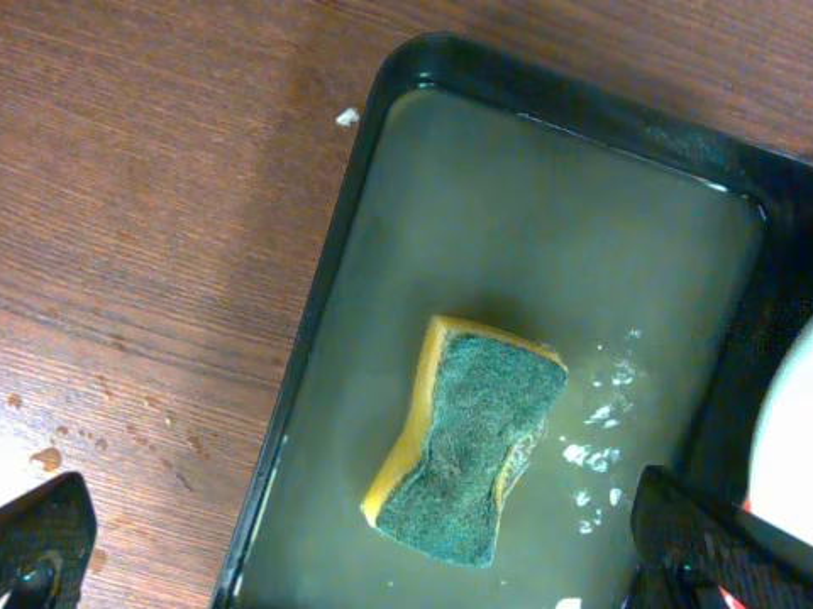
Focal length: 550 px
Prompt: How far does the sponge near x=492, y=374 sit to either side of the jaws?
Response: right by 0.050 metres

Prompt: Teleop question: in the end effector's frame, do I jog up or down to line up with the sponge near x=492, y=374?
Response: down

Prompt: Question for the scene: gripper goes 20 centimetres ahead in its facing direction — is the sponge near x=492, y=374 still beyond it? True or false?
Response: false

